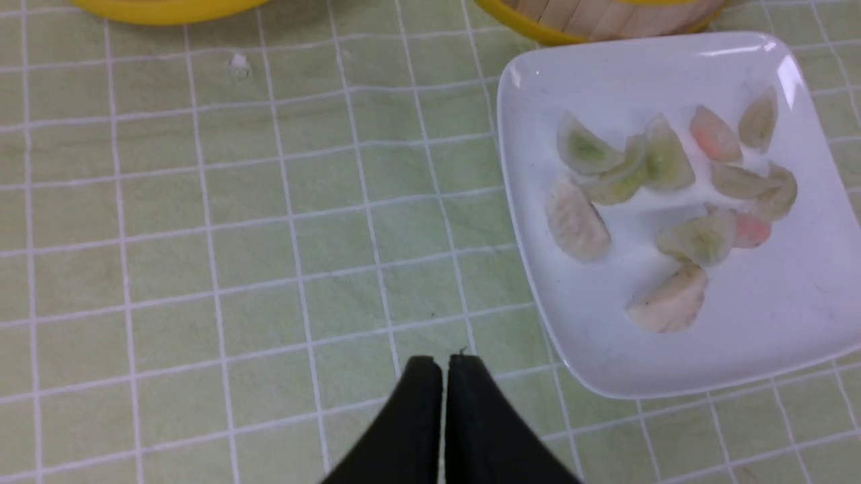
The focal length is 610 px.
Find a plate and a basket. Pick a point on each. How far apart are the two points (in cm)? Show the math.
Plate: at (778, 320), depth ≈ 41.1 cm
Basket: at (557, 22), depth ≈ 43.0 cm
Offset across the image ≈ 25.4 cm
Depth offset = 43.0 − 41.1 = 1.9 cm
Distance = √(offset across the image² + depth offset²) = √(25.4² + 1.9²) = 25.5 cm
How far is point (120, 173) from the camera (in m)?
0.373
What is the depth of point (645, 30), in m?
0.430
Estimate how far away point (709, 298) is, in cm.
40.7
